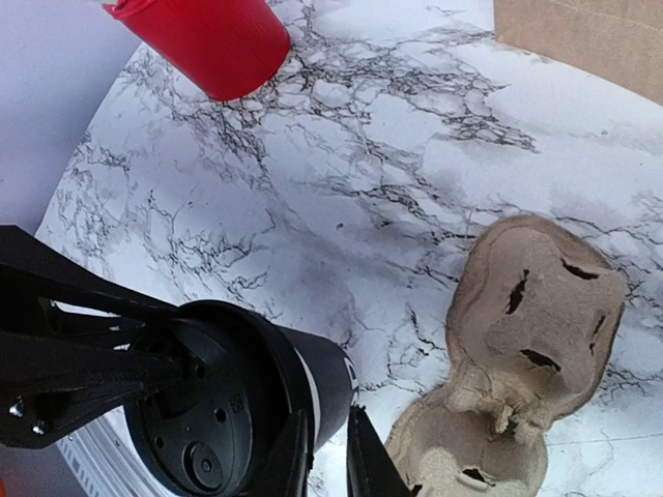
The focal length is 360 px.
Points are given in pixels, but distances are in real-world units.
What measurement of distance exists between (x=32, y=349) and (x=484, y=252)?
8.33 inches

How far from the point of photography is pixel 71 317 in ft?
0.428

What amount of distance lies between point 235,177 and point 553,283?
0.244 metres

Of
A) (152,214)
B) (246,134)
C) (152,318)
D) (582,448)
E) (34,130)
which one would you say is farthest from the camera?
(34,130)

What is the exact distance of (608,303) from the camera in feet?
0.419

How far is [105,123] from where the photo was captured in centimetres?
41.7

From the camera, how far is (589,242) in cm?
17.6

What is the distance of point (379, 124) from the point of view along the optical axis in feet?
0.819

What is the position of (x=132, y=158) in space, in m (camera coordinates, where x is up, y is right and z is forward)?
(0.099, -0.218, 0.362)

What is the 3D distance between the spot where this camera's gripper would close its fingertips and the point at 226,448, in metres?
0.037

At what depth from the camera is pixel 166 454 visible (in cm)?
11.4

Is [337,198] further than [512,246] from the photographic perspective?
Yes

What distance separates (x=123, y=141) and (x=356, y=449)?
434 millimetres

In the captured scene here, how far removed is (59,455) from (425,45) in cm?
60.4

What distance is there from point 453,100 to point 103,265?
37.1 centimetres

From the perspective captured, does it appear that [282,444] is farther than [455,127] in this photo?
No

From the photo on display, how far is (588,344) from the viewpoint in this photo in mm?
129

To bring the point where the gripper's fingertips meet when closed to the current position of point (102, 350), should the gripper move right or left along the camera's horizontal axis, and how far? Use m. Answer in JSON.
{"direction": "left", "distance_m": 0.071}

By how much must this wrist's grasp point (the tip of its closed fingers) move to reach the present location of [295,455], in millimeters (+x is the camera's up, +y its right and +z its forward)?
(4, -7, -22)

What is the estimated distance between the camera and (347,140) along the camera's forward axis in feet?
0.841

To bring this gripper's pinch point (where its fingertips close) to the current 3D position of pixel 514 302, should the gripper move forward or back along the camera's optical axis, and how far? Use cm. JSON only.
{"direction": "forward", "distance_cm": 5.6}

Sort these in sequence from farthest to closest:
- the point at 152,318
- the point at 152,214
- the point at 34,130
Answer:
the point at 34,130, the point at 152,214, the point at 152,318

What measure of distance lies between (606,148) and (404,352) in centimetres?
19.2

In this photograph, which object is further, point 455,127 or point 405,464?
point 455,127

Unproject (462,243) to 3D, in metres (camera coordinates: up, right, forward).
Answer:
(0.001, 0.085, 0.208)

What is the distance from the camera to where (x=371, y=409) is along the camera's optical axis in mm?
204

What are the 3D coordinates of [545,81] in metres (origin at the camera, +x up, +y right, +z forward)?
(0.119, 0.162, 0.207)
